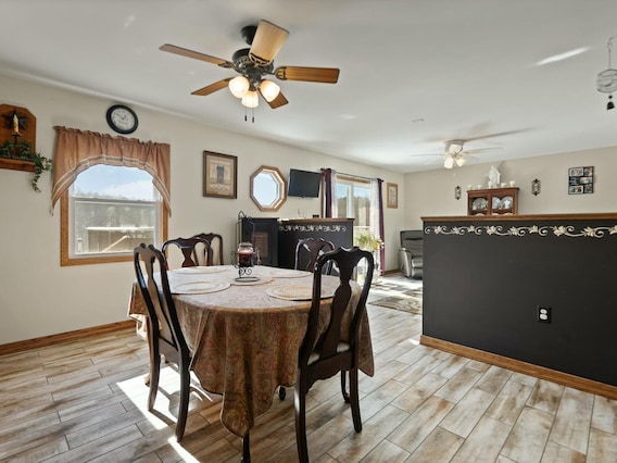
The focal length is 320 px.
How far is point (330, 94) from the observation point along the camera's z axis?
3242mm

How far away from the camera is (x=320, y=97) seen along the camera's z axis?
333 centimetres

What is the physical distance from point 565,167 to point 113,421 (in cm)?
743

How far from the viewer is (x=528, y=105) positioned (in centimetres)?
356

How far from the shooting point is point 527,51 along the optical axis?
2.45 m

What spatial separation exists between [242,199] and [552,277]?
3.65m

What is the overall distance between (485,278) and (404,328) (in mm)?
1128

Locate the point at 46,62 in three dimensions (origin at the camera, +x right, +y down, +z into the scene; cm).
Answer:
(-216, -139, 259)

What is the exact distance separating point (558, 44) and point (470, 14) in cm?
88

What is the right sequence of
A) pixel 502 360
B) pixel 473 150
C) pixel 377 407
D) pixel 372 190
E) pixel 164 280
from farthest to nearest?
pixel 372 190, pixel 473 150, pixel 502 360, pixel 377 407, pixel 164 280

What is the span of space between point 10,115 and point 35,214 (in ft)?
2.91

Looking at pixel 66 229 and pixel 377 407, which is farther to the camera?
pixel 66 229

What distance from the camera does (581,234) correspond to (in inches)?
91.2

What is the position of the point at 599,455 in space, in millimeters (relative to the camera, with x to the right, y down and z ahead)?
(1452, 1122, 1597)

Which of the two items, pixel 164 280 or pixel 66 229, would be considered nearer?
pixel 164 280

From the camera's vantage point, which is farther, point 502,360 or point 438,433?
point 502,360

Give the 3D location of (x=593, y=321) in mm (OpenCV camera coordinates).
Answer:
(2033, 640, 2278)

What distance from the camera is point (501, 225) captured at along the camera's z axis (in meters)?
2.66

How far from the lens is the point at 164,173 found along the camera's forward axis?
3.72 m

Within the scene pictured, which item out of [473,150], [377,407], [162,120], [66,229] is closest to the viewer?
[377,407]

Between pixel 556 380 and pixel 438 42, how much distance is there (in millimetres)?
2641

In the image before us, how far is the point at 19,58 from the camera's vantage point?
253 cm

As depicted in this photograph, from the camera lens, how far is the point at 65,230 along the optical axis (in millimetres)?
3130
